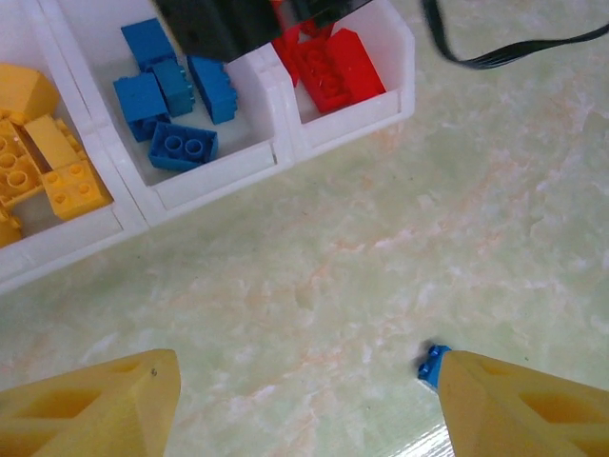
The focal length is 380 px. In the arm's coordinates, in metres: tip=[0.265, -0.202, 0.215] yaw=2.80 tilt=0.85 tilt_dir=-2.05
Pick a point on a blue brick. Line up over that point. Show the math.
Blue brick: pixel (138, 92)
Spot straight below the gripper: (269, 352)
Gap right in the image ≈ -0.112 m
Gap up in the image ≈ 0.190 m
Image right, in the arm's axes = (cos(yaw), sin(yaw)) = (cos(2.80), sin(2.80)) = (-0.942, 0.335)
Image up, in the arm's axes = (-sin(yaw), cos(yaw)) = (-0.335, -0.942)
Move = gap right · image right + gap up · image up = -0.112 · (-0.942, 0.335) + 0.190 · (-0.335, -0.942) = (0.042, -0.216) m
Target = tip + move = (0.265, -0.202) + (0.042, -0.216) = (0.307, -0.418) m
Length of the move = √(0.042² + (-0.216)²) = 0.220 m
Lined up before moving (within 0.02 m)? 0.220 ≥ 0.02, so no
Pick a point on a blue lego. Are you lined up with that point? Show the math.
Blue lego: pixel (181, 148)
Spot straight below the gripper: (269, 352)
Gap right in the image ≈ -0.076 m
Gap up in the image ≈ 0.151 m
Image right, in the arm's axes = (cos(yaw), sin(yaw)) = (cos(2.80), sin(2.80)) = (-0.942, 0.335)
Image up, in the arm's axes = (-sin(yaw), cos(yaw)) = (-0.335, -0.942)
Move = gap right · image right + gap up · image up = -0.076 · (-0.942, 0.335) + 0.151 · (-0.335, -0.942) = (0.021, -0.168) m
Target = tip + move = (0.265, -0.202) + (0.021, -0.168) = (0.286, -0.370) m
Length of the move = √(0.021² + (-0.168)²) = 0.169 m
Lined up (within 0.02 m)? 0.169 ≥ 0.02, so no
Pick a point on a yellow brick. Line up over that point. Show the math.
Yellow brick: pixel (29, 95)
Spot straight below the gripper: (269, 352)
Gap right in the image ≈ -0.189 m
Gap up in the image ≈ 0.178 m
Image right, in the arm's axes = (cos(yaw), sin(yaw)) = (cos(2.80), sin(2.80)) = (-0.942, 0.335)
Image up, in the arm's axes = (-sin(yaw), cos(yaw)) = (-0.335, -0.942)
Move = gap right · image right + gap up · image up = -0.189 · (-0.942, 0.335) + 0.178 · (-0.335, -0.942) = (0.118, -0.231) m
Target = tip + move = (0.265, -0.202) + (0.118, -0.231) = (0.383, -0.433) m
Length of the move = √(0.118² + (-0.231)²) = 0.259 m
Lined up before moving (within 0.02 m)? 0.259 ≥ 0.02, so no
